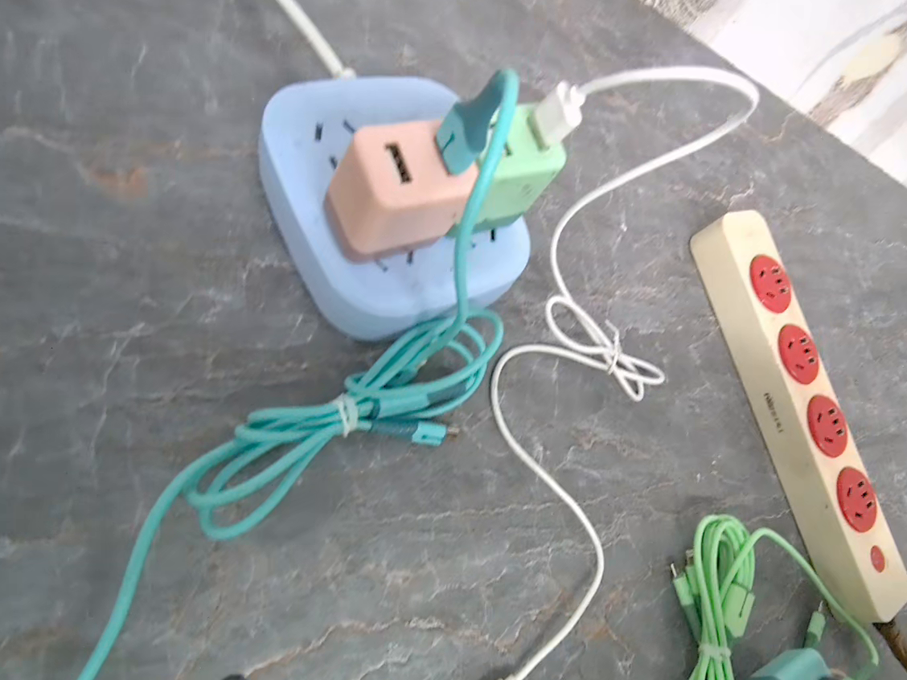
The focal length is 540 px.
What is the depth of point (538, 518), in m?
0.25
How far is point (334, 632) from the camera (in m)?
0.19
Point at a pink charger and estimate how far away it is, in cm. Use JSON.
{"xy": [393, 187], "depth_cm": 16.5}
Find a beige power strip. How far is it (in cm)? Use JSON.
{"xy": [801, 404], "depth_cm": 32.3}
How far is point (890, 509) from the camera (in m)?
0.40
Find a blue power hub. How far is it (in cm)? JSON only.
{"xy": [393, 286], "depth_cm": 20.5}
